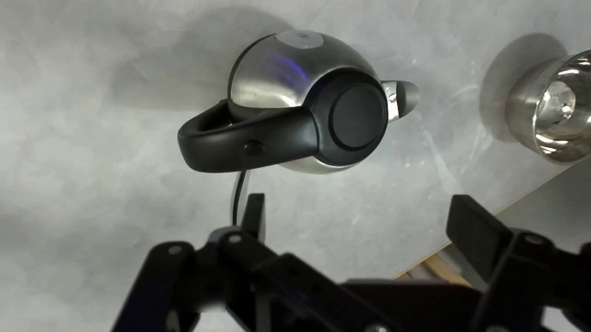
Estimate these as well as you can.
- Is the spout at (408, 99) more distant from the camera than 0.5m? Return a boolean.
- false
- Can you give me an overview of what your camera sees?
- I'm looking down at a pale grey surface with a silver and black electric kettle near the top centre. A shiny metal vessel sits at the right edge, partly out of view. My black gripper fingers show along the bottom of the picture.
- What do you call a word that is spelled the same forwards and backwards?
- A palindrome
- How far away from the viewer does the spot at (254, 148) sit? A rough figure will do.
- 0.26m
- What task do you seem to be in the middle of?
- Possibly reaching for a kettle
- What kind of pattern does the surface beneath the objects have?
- It has a mottled, cloudy pattern in pale grey.
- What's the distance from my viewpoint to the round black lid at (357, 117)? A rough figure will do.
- 0.29m
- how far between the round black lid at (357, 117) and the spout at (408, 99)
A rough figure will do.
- 0.07m
